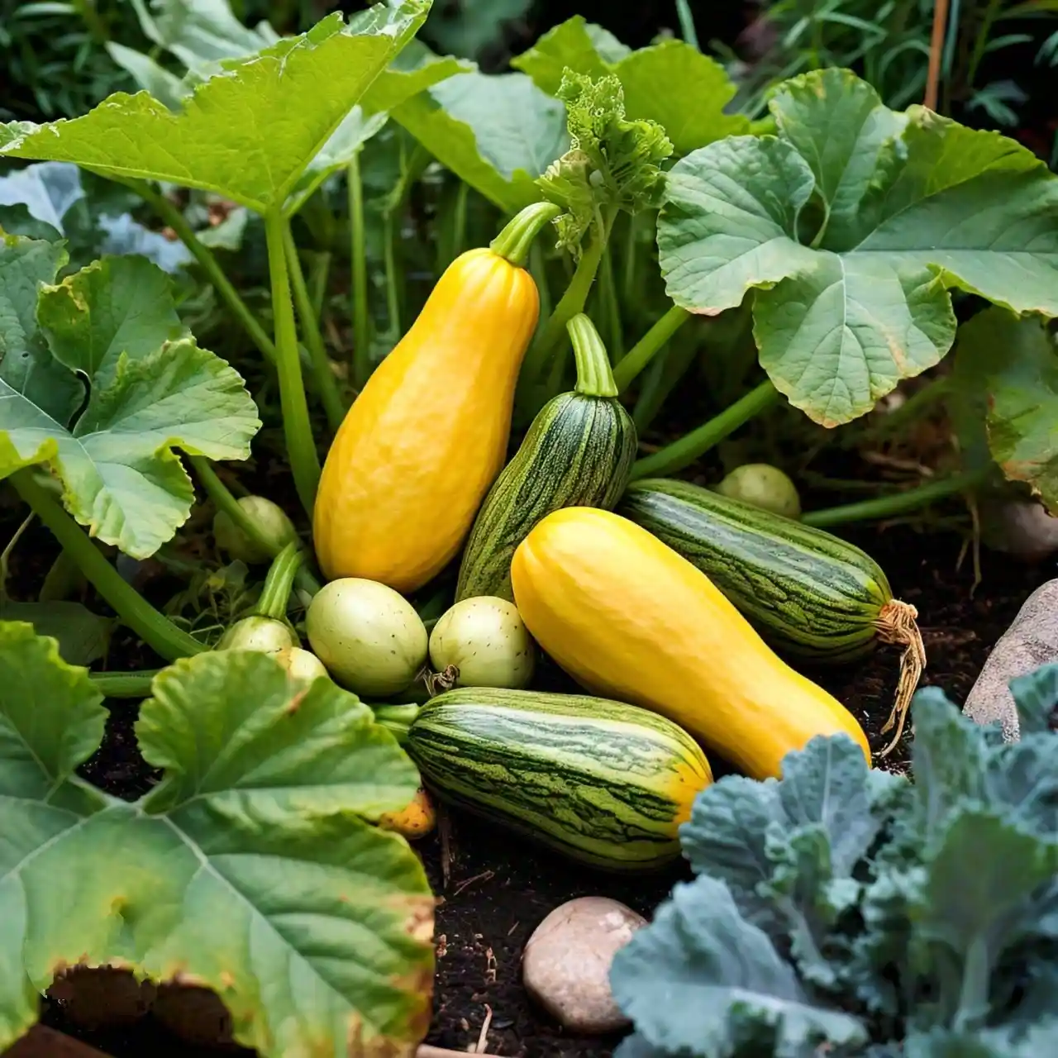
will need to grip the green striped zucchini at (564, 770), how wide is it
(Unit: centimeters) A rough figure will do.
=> It measures about 8 cm.
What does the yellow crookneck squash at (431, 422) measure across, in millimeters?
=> Something like 89 mm.
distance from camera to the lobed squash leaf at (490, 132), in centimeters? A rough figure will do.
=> 112 cm.
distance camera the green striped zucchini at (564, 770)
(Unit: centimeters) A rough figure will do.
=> Roughly 88 cm.
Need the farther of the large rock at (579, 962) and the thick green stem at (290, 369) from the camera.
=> The more distant is the thick green stem.
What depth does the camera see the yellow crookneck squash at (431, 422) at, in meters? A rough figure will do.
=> 0.99 m or so.
